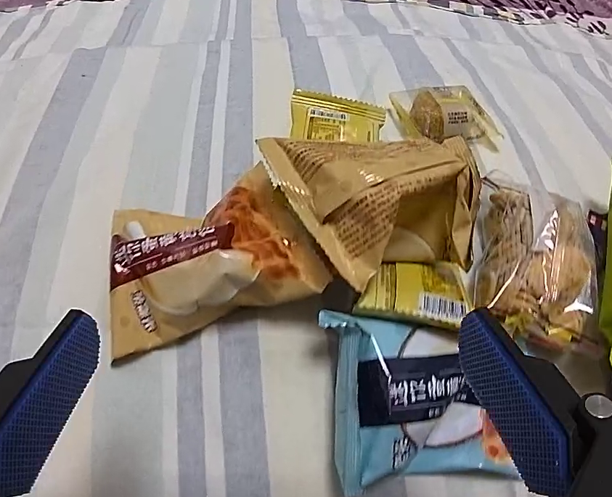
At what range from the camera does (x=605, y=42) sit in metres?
0.551

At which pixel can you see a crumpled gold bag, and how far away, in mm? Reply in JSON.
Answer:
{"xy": [375, 200], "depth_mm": 168}

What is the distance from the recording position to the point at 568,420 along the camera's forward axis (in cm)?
6.9

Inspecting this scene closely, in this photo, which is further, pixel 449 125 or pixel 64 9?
pixel 64 9

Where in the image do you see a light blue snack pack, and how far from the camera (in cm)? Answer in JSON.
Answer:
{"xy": [397, 403], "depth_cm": 15.7}

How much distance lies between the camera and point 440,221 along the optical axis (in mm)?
196

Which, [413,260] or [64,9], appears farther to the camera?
[64,9]

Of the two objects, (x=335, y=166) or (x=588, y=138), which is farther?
(x=588, y=138)

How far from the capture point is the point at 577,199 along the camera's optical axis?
26.3 centimetres

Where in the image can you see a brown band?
[194,273]

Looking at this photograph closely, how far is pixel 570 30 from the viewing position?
53.9 centimetres

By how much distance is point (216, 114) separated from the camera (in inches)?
11.42

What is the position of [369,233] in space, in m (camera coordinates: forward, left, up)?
(0.171, -0.024, 0.006)

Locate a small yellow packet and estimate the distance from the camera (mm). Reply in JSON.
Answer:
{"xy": [335, 117], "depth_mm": 232}

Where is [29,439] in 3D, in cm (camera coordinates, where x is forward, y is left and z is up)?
(7.2, 5.4, -4.1)

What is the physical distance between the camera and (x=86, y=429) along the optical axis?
6.84 inches

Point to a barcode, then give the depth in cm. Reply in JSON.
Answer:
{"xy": [441, 306], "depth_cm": 17.8}

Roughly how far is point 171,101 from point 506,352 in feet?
0.913

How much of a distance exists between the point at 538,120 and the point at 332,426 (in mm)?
275

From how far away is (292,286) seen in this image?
0.187 m

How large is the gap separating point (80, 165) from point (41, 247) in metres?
0.064

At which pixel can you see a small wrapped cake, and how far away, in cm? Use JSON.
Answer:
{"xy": [441, 117], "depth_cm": 26.5}

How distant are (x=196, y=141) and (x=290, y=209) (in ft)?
0.342
